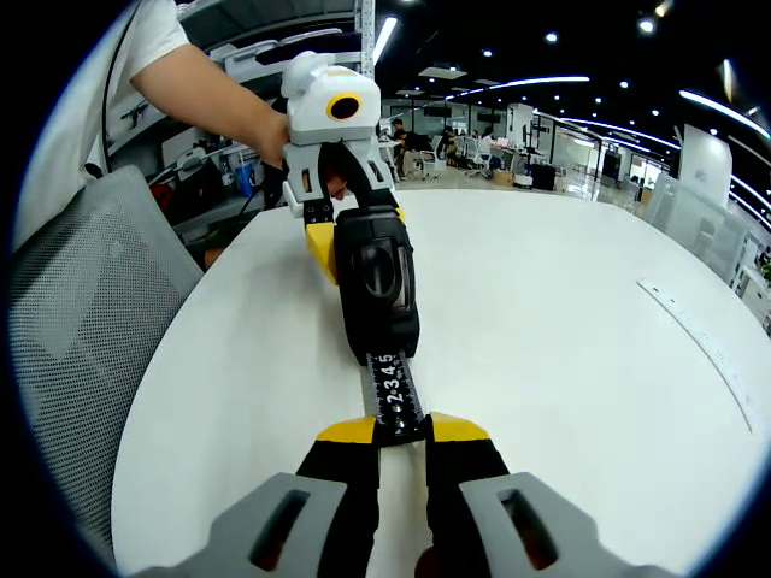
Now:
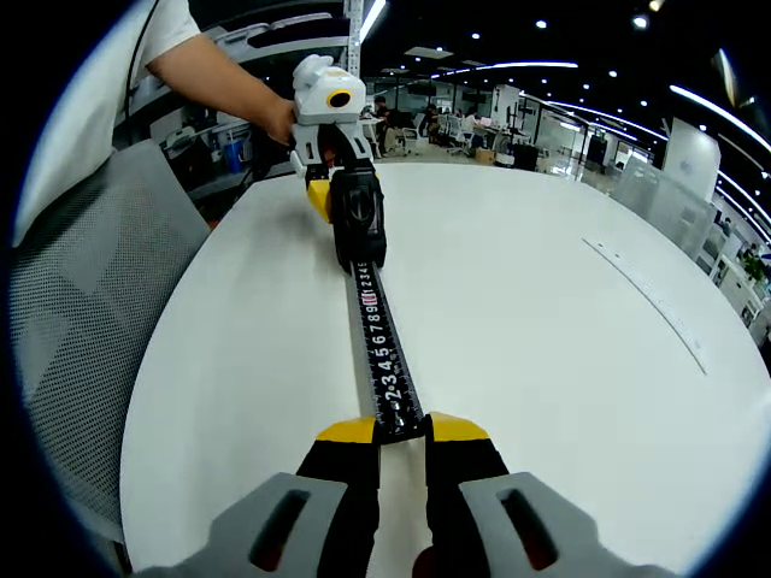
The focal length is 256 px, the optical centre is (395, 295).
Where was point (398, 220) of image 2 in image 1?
[425, 268]
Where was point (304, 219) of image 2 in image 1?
[307, 265]
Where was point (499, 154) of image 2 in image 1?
[517, 175]
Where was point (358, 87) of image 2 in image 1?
[369, 89]
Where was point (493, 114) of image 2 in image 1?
[509, 134]
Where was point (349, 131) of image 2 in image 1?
[362, 152]
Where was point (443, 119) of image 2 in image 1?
[460, 141]
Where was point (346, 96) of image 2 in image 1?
[353, 103]
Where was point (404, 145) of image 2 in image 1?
[422, 168]
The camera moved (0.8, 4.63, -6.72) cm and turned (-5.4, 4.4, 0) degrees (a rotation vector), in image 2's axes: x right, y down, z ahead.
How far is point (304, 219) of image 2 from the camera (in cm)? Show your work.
Same point in image 1: (307, 265)
Lens distortion: too large to triangulate
Depth ≈ 33.2 cm
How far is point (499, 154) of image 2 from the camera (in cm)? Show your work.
Same point in image 1: (517, 175)
Lens distortion: too large to triangulate
Depth ≈ 374.7 cm
